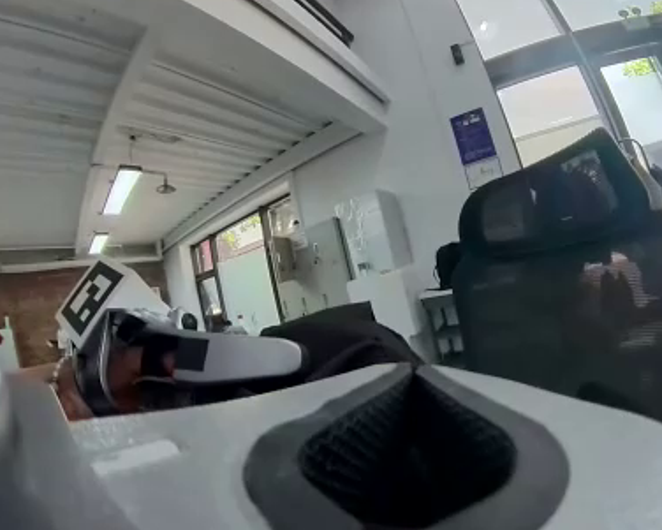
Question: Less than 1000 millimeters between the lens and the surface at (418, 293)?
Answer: no

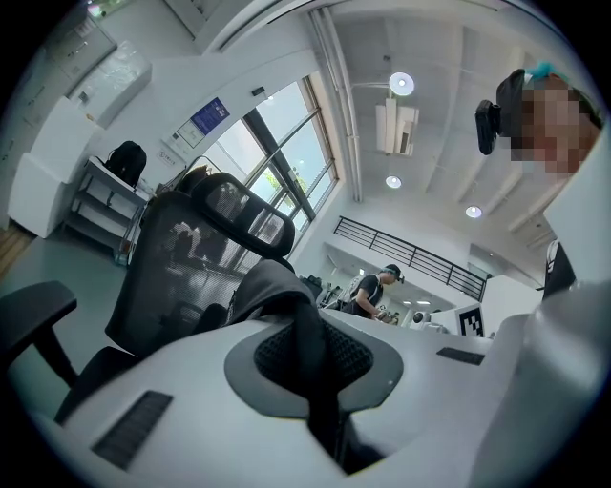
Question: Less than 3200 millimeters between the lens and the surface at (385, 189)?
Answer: no

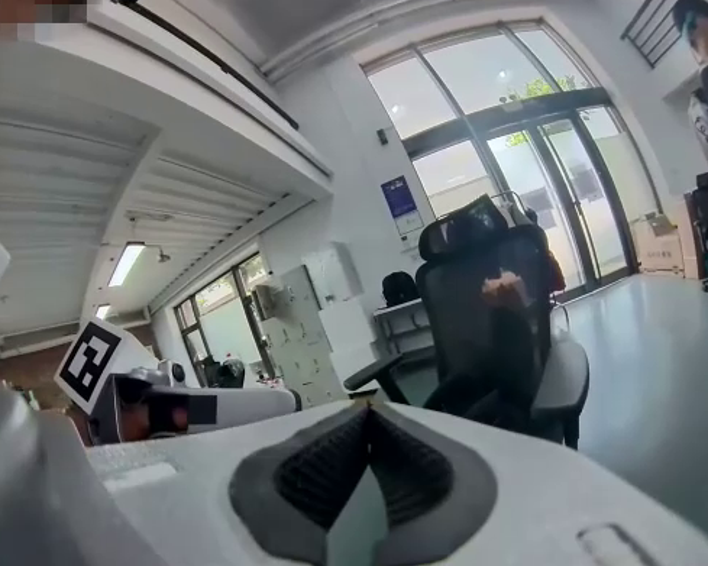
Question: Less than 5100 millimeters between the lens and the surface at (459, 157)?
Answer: yes

